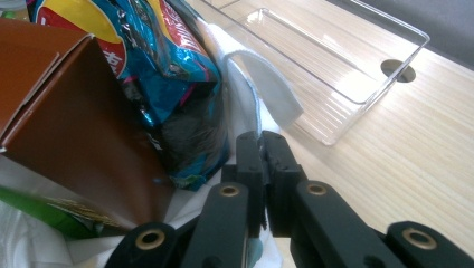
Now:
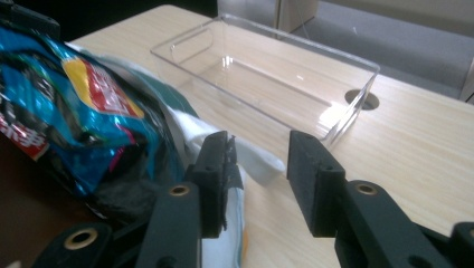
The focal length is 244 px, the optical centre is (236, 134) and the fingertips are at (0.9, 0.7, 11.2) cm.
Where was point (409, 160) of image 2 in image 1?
[435, 136]
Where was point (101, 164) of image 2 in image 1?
[174, 97]
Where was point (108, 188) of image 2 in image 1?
[176, 121]
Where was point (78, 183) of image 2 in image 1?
[151, 113]
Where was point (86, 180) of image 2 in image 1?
[159, 111]
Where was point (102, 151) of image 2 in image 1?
[178, 84]
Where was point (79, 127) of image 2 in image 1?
[168, 57]
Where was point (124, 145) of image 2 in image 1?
[200, 81]
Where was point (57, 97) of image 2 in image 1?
[152, 25]
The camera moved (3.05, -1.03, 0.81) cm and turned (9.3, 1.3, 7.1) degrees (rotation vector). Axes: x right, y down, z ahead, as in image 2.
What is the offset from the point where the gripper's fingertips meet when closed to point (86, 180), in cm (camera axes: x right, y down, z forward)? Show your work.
Match in image 1: (159, 111)
Lens distortion: small
With the camera's turn undone = (159, 111) rotated by (-9.3, -1.3, -7.1) degrees = (153, 161)
Disparity in x = 153 - 86 = 67 px
Pixels from centre = 153 - 236 = -83 px
Depth = (focal length · move right - pixels from centre · move ahead) / disparity = (244 · 3.05 - (-83) · 0.81) / 67 = (744.2 - (-67.23)) / 67 = 811.43 / 67 = 12.1 cm
Right of the camera = (x - centre x) · depth / focal length = (86 - 236) · 12.1 / 244 = -7.4 cm
Down from the camera = (y - centre y) · depth / focal length = (180 - 134) · 12.1 / 244 = 2.3 cm
From the fingertips = (right, down, depth) - fingertips = (-7.4, 2.3, 12.1) - (0.9, 0.7, 11.2) = (-8.3, 1.6, 0.9) cm
If I closed now, would that point be between the fingertips? no
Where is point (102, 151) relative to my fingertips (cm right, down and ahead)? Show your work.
Match in image 1: (178, 84)
Lens distortion: small
With the camera's turn undone = (178, 84) rotated by (-9.3, -1.3, -7.1) degrees = (170, 132)
Disparity in x = 170 - 102 = 68 px
Pixels from centre = 170 - 236 = -66 px
Depth = (focal length · move right - pixels from centre · move ahead) / disparity = (244 · 3.05 - (-66) · 0.81) / 68 = (744.2 - (-53.46)) / 68 = 797.66 / 68 = 11.7 cm
Right of the camera = (x - centre x) · depth / focal length = (102 - 236) · 11.7 / 244 = -6.4 cm
Down from the camera = (y - centre y) · depth / focal length = (151 - 134) · 11.7 / 244 = 0.8 cm
From the fingertips = (right, down, depth) - fingertips = (-6.4, 0.8, 11.7) - (0.9, 0.7, 11.2) = (-7.3, 0.1, 0.5) cm
If I closed now, would that point be between the fingertips? no
